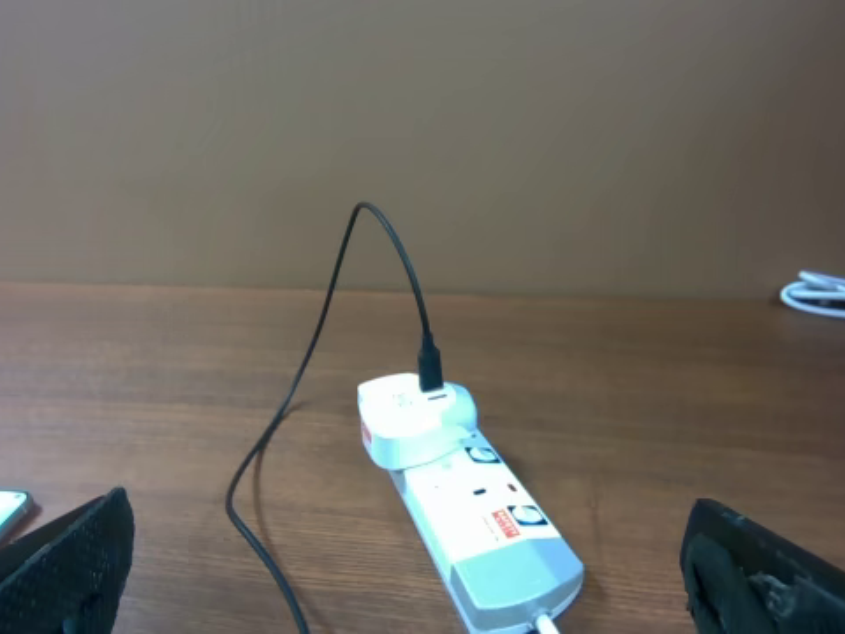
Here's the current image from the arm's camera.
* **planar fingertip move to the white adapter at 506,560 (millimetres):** 48 right and 158 down
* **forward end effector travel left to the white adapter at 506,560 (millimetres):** 136
